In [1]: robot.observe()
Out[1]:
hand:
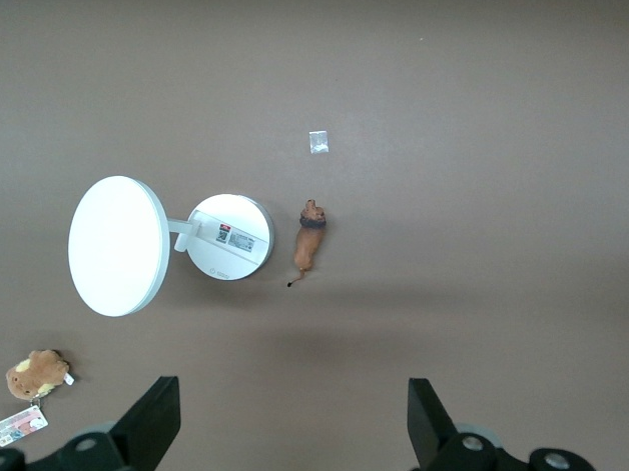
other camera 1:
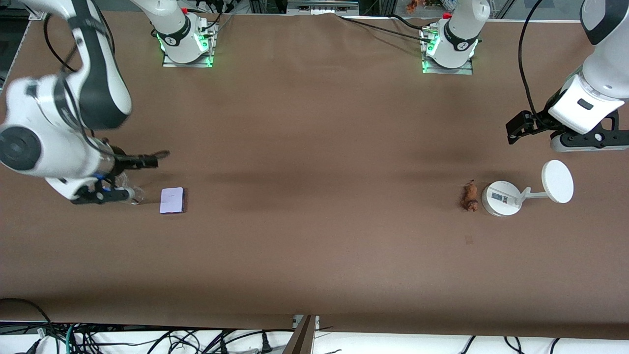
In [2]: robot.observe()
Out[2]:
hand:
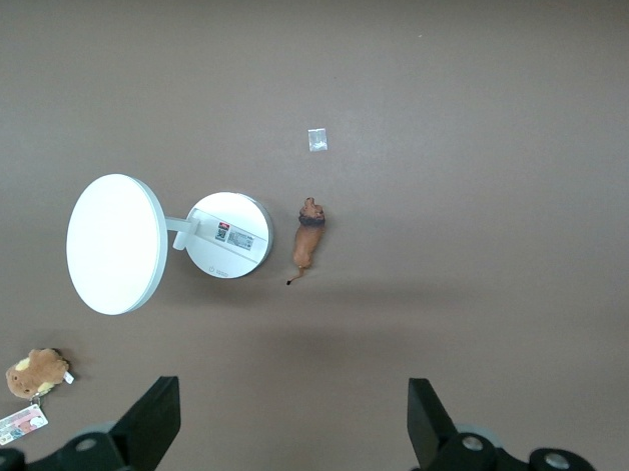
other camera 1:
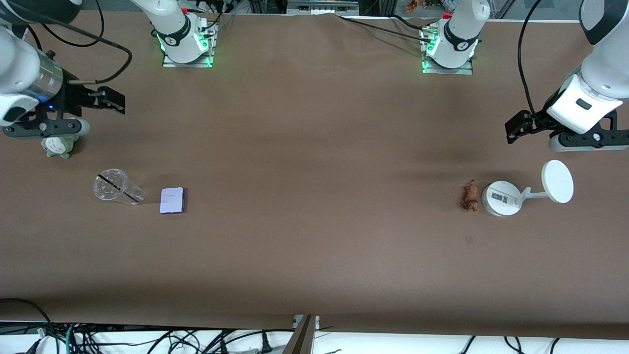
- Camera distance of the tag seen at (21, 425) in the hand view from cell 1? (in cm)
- Seen from the camera, the tag seen at (21, 425) in the hand view from cell 1 lies at a depth of 59.2 cm.
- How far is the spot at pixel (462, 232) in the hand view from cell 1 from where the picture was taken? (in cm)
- The spot at pixel (462, 232) in the hand view from cell 1 is at a depth of 53.1 cm.
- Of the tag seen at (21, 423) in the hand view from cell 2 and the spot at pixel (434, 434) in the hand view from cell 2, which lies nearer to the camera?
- Depth-wise, of the tag seen at (21, 423) in the hand view from cell 2 and the spot at pixel (434, 434) in the hand view from cell 2, the nearer is the spot at pixel (434, 434) in the hand view from cell 2.
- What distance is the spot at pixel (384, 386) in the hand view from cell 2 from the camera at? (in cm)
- The spot at pixel (384, 386) in the hand view from cell 2 lies at roughly 55.4 cm from the camera.
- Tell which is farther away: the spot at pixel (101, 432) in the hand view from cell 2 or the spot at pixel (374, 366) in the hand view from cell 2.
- In terms of distance to the camera, between the spot at pixel (101, 432) in the hand view from cell 2 and the spot at pixel (374, 366) in the hand view from cell 2 the larger belongs to the spot at pixel (374, 366) in the hand view from cell 2.
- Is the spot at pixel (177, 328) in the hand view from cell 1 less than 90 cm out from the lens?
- Yes
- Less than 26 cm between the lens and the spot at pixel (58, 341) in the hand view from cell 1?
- No
